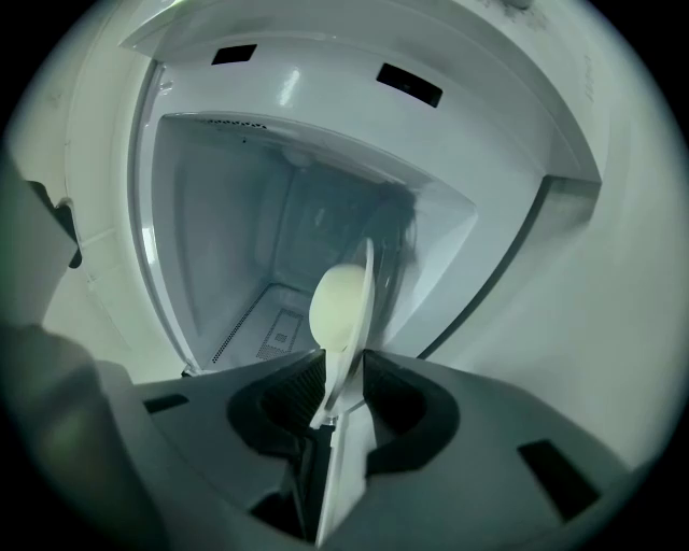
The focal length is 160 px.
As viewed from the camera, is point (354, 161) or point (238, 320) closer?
point (354, 161)

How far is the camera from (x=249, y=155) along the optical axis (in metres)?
0.14

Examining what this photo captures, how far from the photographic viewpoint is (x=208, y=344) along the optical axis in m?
0.17

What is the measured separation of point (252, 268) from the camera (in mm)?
295

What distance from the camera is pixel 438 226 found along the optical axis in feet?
0.28

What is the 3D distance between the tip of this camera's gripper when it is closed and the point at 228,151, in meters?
0.19

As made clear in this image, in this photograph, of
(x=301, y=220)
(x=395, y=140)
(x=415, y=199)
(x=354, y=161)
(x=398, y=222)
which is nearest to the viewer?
(x=395, y=140)

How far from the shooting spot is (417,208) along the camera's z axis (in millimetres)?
121

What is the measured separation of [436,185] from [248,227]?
26.2 centimetres

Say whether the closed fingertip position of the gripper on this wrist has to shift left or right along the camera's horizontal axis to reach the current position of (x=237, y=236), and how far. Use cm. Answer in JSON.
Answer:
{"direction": "left", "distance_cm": 14.8}

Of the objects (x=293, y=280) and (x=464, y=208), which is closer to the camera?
(x=464, y=208)

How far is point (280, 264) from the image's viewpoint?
0.37 meters

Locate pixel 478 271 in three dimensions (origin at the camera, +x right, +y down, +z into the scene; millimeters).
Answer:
(68, -1, 68)

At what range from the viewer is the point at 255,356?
23.8 centimetres

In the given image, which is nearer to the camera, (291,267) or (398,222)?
(398,222)

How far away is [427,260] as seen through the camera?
88 millimetres

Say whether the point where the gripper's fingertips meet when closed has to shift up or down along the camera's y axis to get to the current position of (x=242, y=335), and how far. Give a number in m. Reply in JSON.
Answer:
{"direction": "down", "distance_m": 0.056}

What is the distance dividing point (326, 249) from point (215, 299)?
23.2 centimetres

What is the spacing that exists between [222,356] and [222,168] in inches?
9.77

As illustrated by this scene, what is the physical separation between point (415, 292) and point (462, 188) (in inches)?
2.32

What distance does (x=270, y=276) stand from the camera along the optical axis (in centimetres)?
36.8

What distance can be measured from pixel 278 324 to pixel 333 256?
188 mm

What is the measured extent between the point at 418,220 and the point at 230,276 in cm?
25.7

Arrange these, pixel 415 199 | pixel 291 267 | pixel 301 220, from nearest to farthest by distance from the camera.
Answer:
1. pixel 415 199
2. pixel 301 220
3. pixel 291 267

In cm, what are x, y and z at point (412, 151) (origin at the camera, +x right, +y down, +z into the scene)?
(2.5, -4.4, 4.8)

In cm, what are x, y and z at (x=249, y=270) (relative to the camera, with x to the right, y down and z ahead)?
(-18.0, -0.4, 28.3)

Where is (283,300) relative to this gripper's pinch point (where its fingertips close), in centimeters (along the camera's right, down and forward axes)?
(-13.4, 1.2, 25.6)
